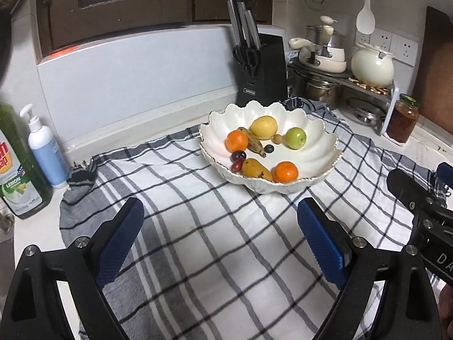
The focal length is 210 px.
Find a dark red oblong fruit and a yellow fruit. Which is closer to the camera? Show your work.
Dark red oblong fruit: pixel (238, 165), depth ≈ 37.9 cm
Yellow fruit: pixel (265, 127), depth ≈ 45.8 cm
Compare the depths: 37.9 < 45.8
Closer to the camera: dark red oblong fruit
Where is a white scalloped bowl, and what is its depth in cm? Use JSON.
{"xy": [315, 160], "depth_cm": 40.6}
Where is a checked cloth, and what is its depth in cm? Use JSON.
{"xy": [219, 270], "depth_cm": 24.1}
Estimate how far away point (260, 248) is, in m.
0.268
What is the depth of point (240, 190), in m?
0.365
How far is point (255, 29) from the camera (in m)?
0.435
